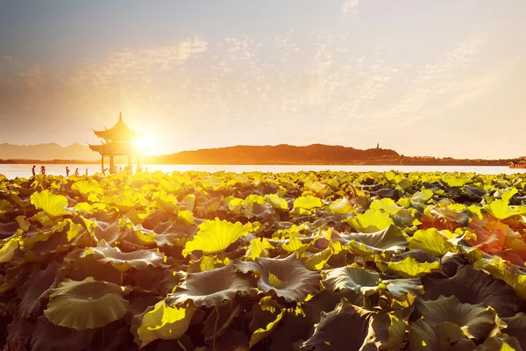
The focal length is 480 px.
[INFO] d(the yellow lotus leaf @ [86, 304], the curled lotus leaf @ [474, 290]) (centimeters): 202.1
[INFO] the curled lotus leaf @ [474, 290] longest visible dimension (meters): 0.492
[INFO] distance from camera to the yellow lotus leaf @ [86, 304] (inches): 98.5
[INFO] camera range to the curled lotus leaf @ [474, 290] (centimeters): 248.7
